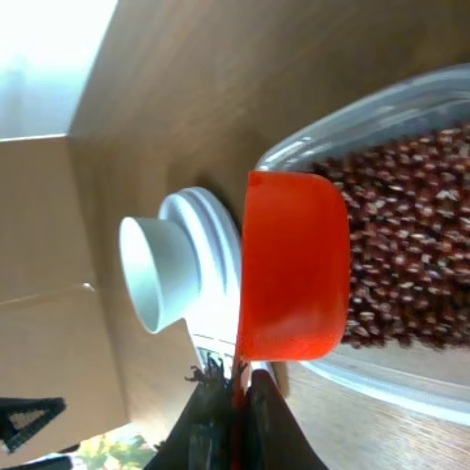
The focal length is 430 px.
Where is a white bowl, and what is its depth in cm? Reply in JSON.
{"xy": [157, 250], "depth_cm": 38.4}
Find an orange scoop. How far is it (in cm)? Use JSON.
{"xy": [295, 229], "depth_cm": 12.1}
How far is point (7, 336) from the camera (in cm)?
105.7
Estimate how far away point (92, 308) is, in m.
1.163
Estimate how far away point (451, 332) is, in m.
0.177
